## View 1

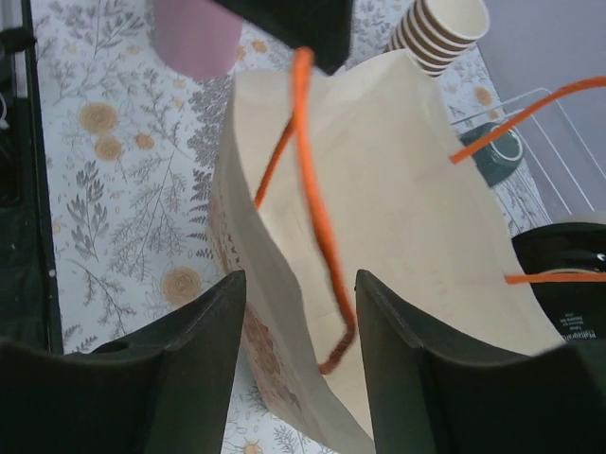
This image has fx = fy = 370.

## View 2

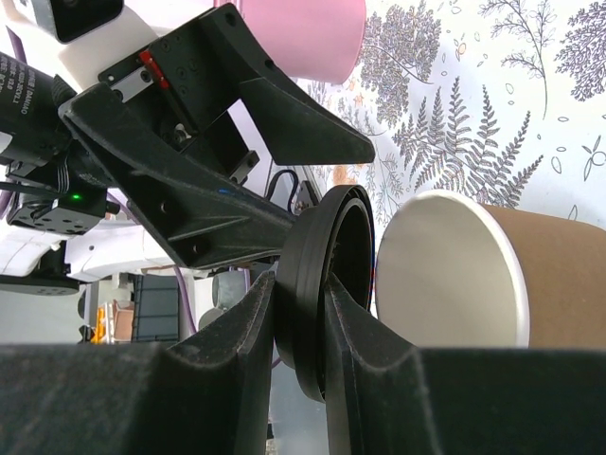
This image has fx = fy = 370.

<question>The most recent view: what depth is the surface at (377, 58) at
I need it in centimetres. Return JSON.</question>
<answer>{"answer_cm": 37.7}</answer>
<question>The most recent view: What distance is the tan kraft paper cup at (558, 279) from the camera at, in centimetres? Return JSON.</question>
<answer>{"answer_cm": 12.1}</answer>
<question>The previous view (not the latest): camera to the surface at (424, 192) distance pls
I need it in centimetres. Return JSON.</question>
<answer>{"answer_cm": 25.3}</answer>
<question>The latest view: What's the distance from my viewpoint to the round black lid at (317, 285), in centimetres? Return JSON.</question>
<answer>{"answer_cm": 12.2}</answer>
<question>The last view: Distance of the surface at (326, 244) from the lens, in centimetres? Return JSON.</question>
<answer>{"answer_cm": 12.6}</answer>
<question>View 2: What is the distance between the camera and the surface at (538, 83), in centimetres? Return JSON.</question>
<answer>{"answer_cm": 20.6}</answer>
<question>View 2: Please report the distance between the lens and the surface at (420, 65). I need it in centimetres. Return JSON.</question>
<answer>{"answer_cm": 30.7}</answer>
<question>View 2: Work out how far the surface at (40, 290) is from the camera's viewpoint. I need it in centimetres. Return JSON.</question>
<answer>{"answer_cm": 47.1}</answer>
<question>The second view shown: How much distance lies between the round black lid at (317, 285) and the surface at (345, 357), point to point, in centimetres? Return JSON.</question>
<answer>{"answer_cm": 5.5}</answer>
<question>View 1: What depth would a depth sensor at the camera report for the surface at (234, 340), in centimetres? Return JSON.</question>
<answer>{"answer_cm": 12.4}</answer>
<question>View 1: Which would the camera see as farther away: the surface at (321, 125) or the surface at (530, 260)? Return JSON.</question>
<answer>{"answer": "surface at (530, 260)"}</answer>
